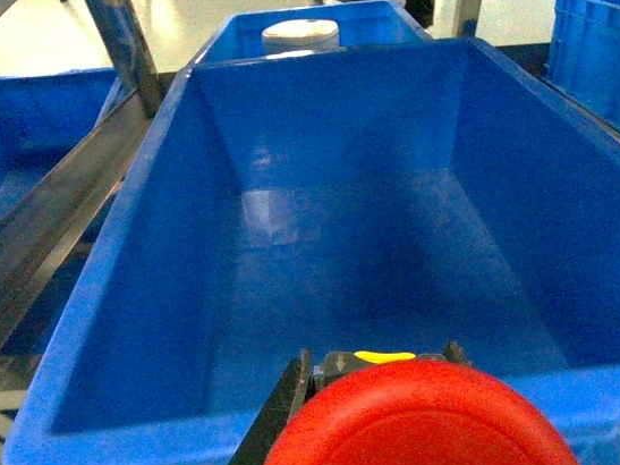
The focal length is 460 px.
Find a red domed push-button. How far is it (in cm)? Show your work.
Position in the image: (425, 449)
Edges: (272, 447), (569, 447)
Size in the image = 569 - 272 = 297 px
Physical size: about 4.0 cm
Depth = focal length * physical size / size in the image = 460 * 4.0 / 297 = 6.2 cm
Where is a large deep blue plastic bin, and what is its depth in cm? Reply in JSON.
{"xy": [108, 330], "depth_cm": 23.8}
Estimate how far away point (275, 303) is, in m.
0.471
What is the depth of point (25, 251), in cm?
56.3
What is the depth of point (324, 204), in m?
0.598
